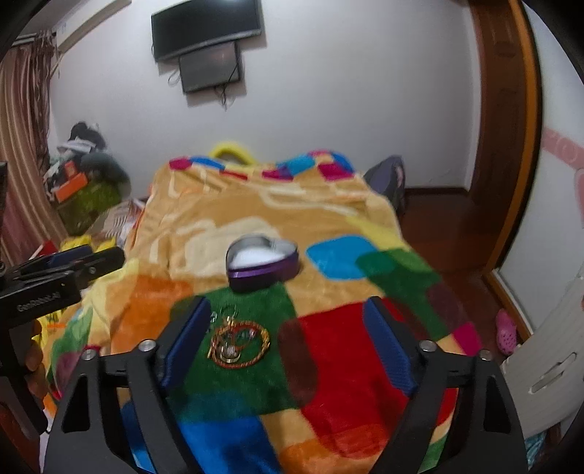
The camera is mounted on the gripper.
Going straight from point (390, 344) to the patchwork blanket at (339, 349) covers 13.2 centimeters.
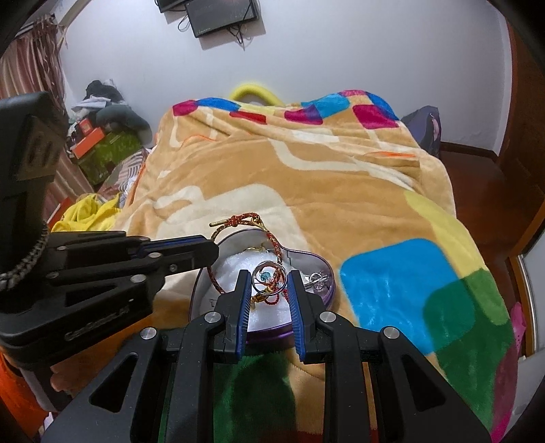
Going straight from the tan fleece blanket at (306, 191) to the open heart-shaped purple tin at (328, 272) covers 12.4 centimeters.
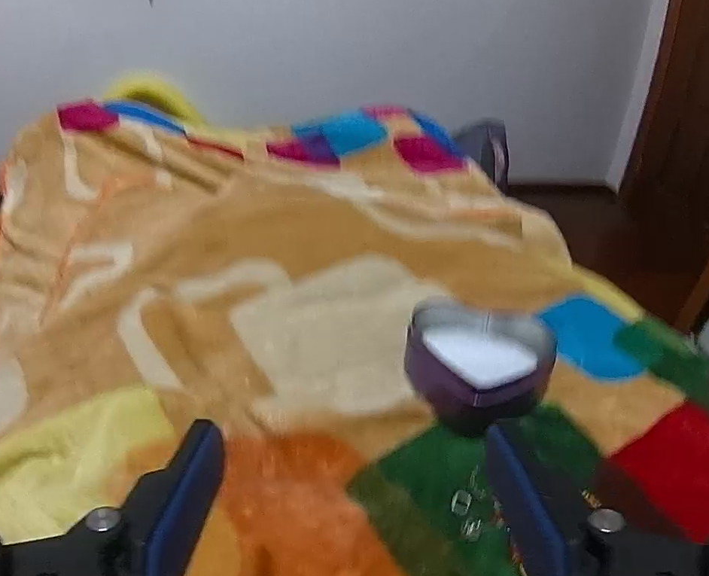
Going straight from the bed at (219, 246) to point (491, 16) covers 151.1 centimeters.
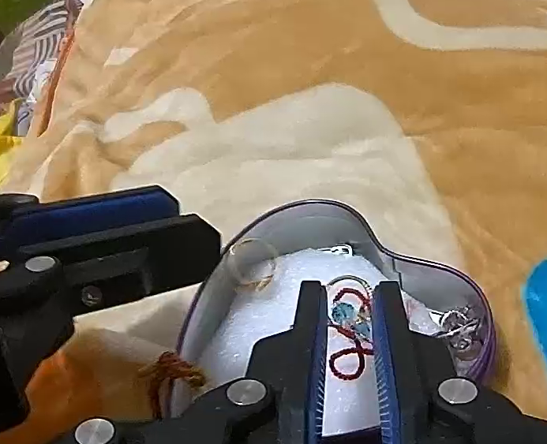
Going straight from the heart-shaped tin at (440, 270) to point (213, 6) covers 25.7 centimeters.
